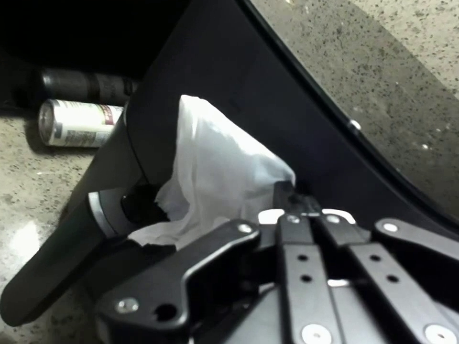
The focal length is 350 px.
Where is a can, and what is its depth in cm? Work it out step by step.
Location: (75, 123)
Opposite edges: (77, 146), (81, 102)
Apparent span = √((81 − 77)² + (146 − 102)²) = 44 px
True span ≈ 5.1 cm
Depth = focal length × true span ÷ apparent span = 350 × 5.1 ÷ 44 = 40.6 cm
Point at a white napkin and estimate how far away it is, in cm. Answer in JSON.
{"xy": [217, 190], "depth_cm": 17.3}
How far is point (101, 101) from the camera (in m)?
0.453
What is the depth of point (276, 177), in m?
0.165
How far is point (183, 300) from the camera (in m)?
0.085
